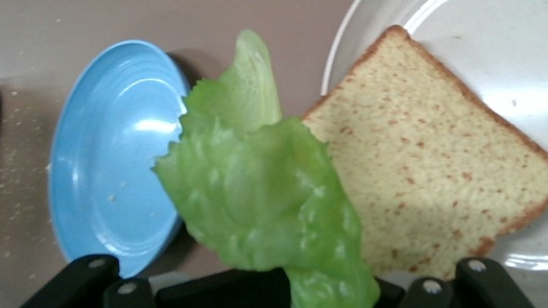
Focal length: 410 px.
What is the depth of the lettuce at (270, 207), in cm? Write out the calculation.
Actual size ≈ 3.6 cm
Endpoints: (208, 245), (334, 170)
Apparent size = sqrt((334 - 208)^2 + (245 - 170)^2) = 147 px
Depth = focal length * actual size / apparent size = 410 * 3.6 / 147 = 10.0 cm
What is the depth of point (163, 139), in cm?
34.1
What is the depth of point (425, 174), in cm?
18.6
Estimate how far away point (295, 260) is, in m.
0.097
